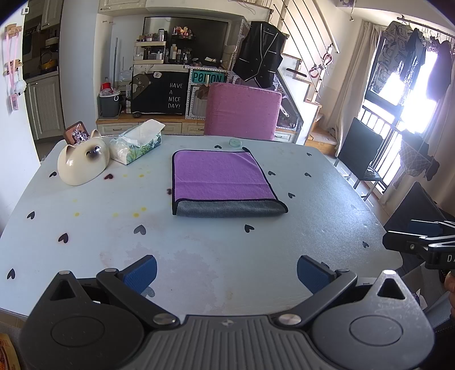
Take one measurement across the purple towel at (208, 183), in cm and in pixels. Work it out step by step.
Actual span ≈ 29.2 cm
Edge pixels: (173, 183), (269, 184)
Apparent span = sqrt((269 - 173)^2 + (184 - 183)^2) = 96 px
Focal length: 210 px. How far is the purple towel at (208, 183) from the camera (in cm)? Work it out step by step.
Depth = focal length * actual span / apparent span = 210 * 29.2 / 96 = 63.9 cm
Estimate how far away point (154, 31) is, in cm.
159.7
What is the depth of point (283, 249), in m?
0.483
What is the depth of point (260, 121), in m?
2.080
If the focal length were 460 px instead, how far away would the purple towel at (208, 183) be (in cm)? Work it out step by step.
Depth = focal length * actual span / apparent span = 460 * 29.2 / 96 = 139.9 cm
